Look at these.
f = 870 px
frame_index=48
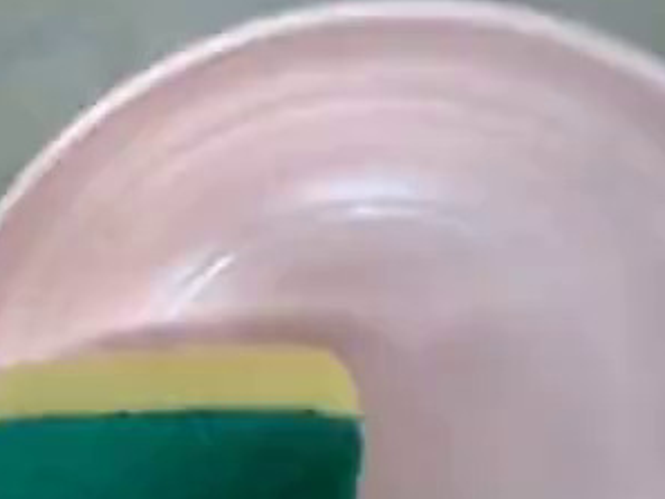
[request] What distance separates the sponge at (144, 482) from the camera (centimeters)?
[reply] 12.4 cm or so.
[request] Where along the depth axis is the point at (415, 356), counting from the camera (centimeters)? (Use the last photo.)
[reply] It's about 19.8 cm away.
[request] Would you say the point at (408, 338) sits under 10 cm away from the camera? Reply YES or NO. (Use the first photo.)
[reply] NO
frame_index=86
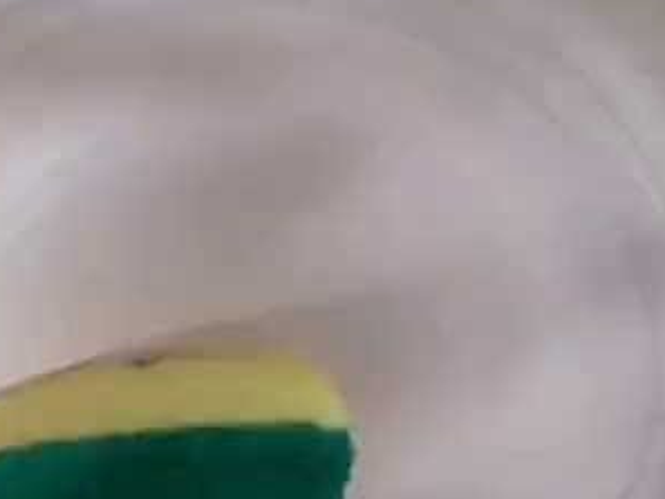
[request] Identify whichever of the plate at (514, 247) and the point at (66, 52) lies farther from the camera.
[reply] The plate at (514, 247) is deeper.
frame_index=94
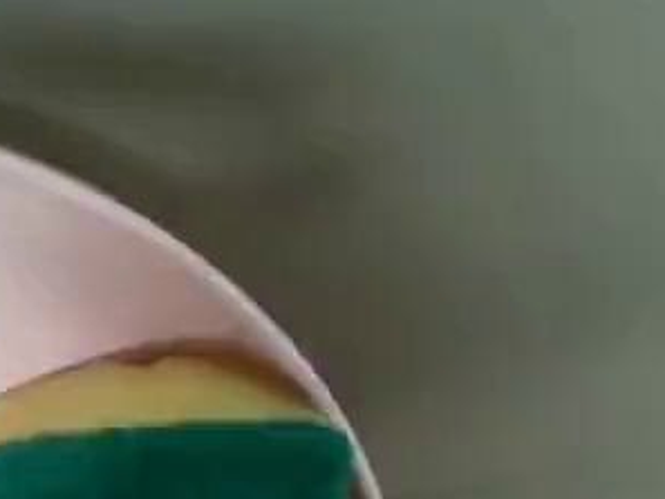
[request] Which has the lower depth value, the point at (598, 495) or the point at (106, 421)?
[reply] The point at (106, 421).
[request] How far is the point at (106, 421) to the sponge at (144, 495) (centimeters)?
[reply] Looks like 1.3 cm.
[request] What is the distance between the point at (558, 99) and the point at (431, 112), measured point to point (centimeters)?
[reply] About 2.2 cm apart.
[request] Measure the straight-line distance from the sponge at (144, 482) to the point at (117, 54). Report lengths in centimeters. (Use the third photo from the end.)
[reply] Just about 10.2 cm.
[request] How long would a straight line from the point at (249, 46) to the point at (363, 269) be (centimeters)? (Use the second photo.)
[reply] Around 4.2 cm, point to point.
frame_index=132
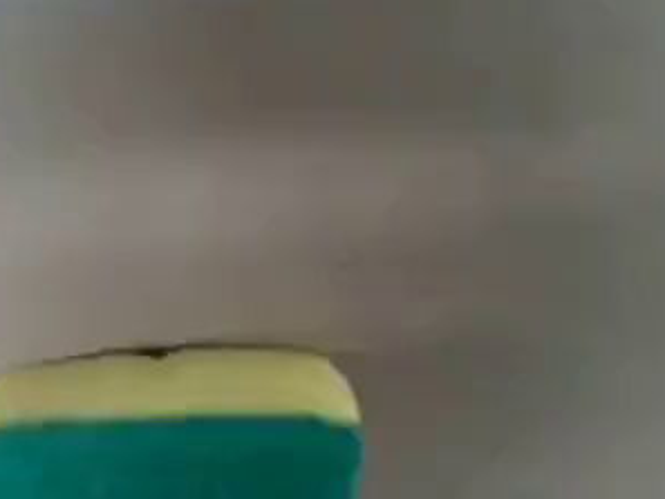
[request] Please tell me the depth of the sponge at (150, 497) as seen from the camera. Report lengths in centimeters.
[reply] Somewhere near 12.4 cm.
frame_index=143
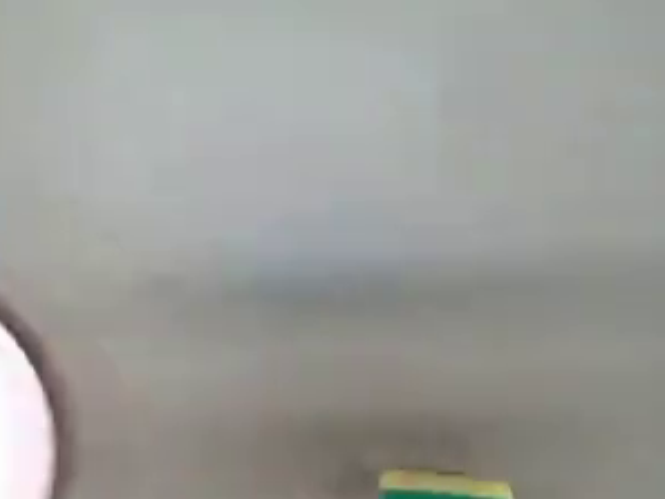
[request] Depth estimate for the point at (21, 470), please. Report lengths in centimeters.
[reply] I'd estimate 44.8 cm.
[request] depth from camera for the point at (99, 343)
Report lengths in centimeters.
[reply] Depth: 45.6 cm.
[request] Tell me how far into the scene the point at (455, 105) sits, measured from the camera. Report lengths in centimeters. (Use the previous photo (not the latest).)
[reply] Approximately 13.5 cm.
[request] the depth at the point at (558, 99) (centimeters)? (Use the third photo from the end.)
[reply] Somewhere near 15.3 cm.
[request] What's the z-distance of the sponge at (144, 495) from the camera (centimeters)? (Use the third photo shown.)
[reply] About 12.5 cm.
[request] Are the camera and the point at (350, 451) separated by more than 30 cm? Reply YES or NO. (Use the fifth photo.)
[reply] YES
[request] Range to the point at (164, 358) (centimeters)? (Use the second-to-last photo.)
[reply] Roughly 14.1 cm from the viewpoint.
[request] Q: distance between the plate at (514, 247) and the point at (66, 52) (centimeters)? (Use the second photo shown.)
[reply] My estimate is 8.0 cm.
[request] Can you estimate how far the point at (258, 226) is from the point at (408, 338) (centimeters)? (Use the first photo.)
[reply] Approximately 4.2 cm.
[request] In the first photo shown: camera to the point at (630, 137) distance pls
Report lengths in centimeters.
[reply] It's about 18.4 cm away.
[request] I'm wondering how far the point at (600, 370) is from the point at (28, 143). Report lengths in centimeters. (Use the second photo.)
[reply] About 10.7 cm, straight-line.
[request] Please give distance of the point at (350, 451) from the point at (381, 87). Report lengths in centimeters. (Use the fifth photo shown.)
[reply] Straight line: 18.9 cm.
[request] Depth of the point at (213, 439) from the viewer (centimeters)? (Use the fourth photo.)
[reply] Its depth is about 12.6 cm.
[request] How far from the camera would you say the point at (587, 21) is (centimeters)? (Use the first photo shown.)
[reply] Its depth is about 19.4 cm.
